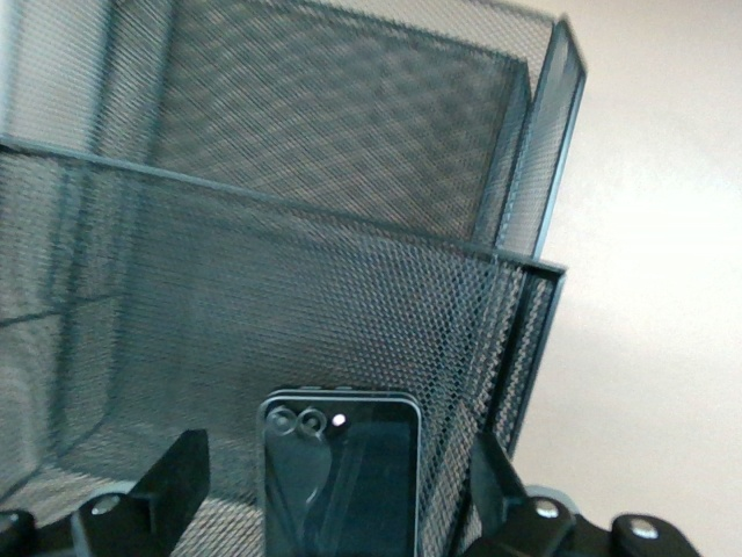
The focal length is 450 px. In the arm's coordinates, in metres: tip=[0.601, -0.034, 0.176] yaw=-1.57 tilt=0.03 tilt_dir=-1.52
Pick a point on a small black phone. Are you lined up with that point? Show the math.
Small black phone: pixel (339, 471)
Spot straight below the gripper: (346, 408)
Offset right in the picture: about -0.004 m
Offset up in the picture: about -0.029 m
Picture right, in the arm's axes = (cos(yaw), sin(yaw)) = (cos(-1.57), sin(-1.57)) = (0.001, -1.000)
Picture up, in the arm's axes = (-sin(yaw), cos(yaw)) = (1.000, 0.001)
Move = offset right * picture right + offset up * picture up = -0.004 * (0.001, -1.000) + (-0.029) * (1.000, 0.001) = (-0.029, 0.004) m
Goal = tip + move = (0.601, -0.034) + (-0.029, 0.004) = (0.572, -0.030) m
Distance to move = sqrt((-0.029)^2 + 0.004^2) = 0.029 m
Lined up (within 0.02 m)? 0.029 >= 0.02, so no
